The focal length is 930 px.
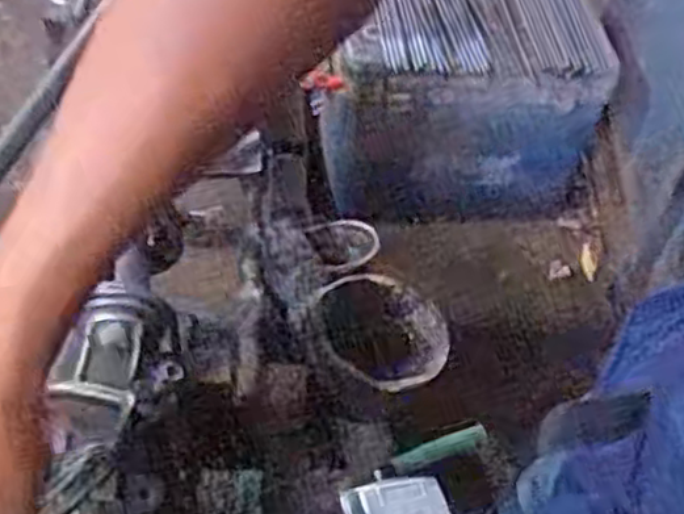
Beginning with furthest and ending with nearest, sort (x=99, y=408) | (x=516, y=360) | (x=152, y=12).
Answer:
(x=516, y=360) > (x=99, y=408) > (x=152, y=12)

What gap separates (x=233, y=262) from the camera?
824 mm

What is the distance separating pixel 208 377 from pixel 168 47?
0.460m

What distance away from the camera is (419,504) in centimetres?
74.4

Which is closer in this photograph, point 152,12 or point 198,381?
point 152,12

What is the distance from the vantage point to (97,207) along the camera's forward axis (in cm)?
32.8

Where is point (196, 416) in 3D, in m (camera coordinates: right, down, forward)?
(-0.118, 0.129, 0.746)

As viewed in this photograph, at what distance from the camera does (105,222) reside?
0.332m

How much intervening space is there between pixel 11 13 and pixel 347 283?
5.483ft

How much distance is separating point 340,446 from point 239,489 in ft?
0.308

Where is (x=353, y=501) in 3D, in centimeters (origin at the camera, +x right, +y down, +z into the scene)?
(1.0, 20.1, 75.7)

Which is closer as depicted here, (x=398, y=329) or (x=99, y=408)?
(x=99, y=408)

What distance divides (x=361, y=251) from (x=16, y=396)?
2.108 ft

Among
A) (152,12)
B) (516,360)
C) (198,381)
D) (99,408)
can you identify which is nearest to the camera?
(152,12)

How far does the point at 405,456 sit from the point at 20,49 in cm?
169.4

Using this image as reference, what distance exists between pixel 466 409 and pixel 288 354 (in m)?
0.167

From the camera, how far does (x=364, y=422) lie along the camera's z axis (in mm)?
799

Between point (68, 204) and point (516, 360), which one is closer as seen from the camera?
point (68, 204)

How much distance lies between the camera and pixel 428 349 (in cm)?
83.0

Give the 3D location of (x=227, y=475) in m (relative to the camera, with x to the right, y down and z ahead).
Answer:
(-0.095, 0.180, 0.762)

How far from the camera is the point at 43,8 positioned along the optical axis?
7.322 ft

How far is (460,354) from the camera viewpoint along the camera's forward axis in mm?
829

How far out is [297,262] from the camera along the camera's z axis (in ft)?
2.774
